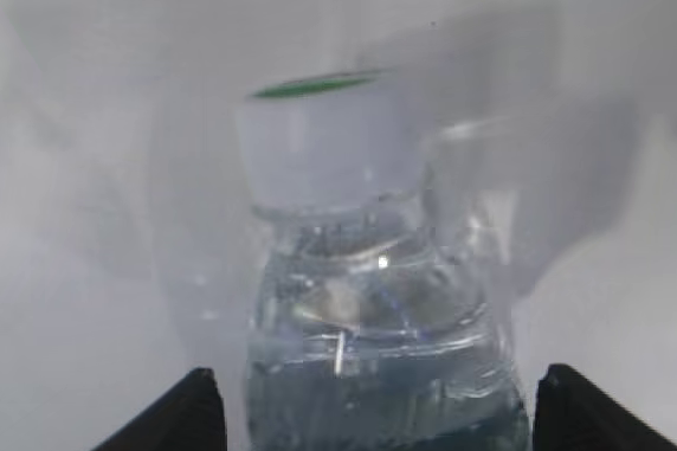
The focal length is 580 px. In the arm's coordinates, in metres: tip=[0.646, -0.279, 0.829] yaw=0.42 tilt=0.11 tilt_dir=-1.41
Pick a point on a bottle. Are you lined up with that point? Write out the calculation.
Bottle: pixel (387, 420)
Where the gripper would land: (376, 321)
Error right in the picture ≈ 0.003 m
Error up in the picture ≈ -0.022 m
Picture right, in the arm's axes = (cos(yaw), sin(yaw)) = (cos(0.42), sin(0.42)) = (0.913, 0.408)
Picture up, in the arm's axes = (-sin(yaw), cos(yaw)) = (-0.408, 0.913)
Move = error right · picture right + error up · picture up = 0.003 · (0.913, 0.408) + (-0.022) · (-0.408, 0.913) = (0.012, -0.019) m
Goal = tip + move = (0.646, -0.279) + (0.012, -0.019) = (0.658, -0.298) m
Length of the move = √(0.012² + (-0.019)²) = 0.022 m
Lined up (within 0.02 m)? 0.022 ≥ 0.02, so no
